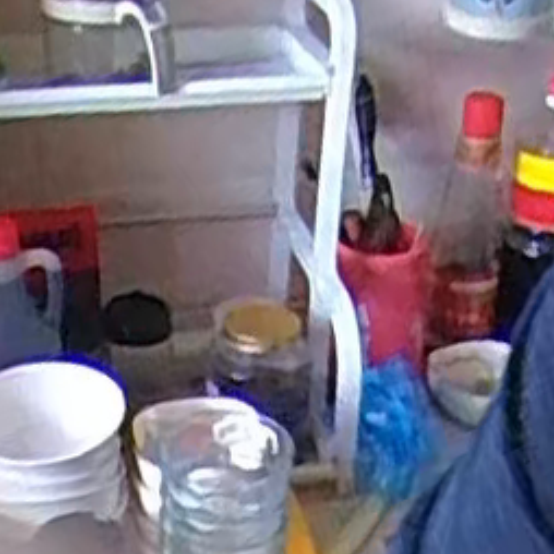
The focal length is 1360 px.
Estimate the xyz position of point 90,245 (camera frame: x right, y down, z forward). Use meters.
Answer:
(-0.158, -0.027, 1.149)

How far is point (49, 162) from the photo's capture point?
3.837ft

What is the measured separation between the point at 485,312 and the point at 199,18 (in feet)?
1.297

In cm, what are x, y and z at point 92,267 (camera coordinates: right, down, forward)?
(-15.7, -0.8, 115.7)

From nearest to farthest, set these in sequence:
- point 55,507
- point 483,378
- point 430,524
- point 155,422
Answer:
point 430,524 → point 55,507 → point 155,422 → point 483,378

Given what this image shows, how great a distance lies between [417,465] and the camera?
1.075m

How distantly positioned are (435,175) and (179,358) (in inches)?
11.29

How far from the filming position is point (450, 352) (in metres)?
1.244

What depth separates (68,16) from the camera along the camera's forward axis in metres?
0.961

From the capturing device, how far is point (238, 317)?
42.61 inches

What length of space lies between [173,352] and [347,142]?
0.800 feet

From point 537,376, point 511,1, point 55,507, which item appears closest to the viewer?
point 537,376

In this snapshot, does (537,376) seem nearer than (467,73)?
Yes

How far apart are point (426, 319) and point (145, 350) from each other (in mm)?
252

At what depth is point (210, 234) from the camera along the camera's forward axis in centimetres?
120.8

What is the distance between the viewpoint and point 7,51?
1.031 metres

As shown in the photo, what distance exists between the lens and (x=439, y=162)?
1.248 m

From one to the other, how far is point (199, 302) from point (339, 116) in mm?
237

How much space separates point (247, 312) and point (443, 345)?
0.774 ft

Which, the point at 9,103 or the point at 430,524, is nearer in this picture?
the point at 430,524

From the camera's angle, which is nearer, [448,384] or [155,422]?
[155,422]

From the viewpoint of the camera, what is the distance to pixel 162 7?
0.984m

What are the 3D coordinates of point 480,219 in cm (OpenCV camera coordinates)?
(18.1, -5.1, 124.0)
